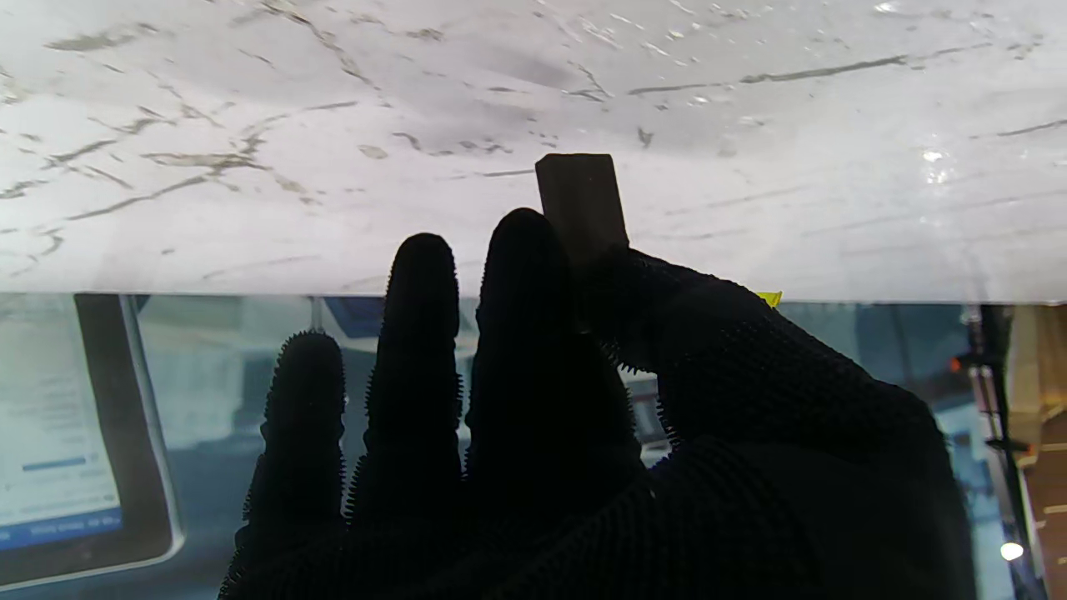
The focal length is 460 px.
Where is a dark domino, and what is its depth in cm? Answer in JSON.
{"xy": [581, 205], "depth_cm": 11.2}
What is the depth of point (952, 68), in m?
0.114
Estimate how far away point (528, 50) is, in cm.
10.3
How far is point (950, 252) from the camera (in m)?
0.316
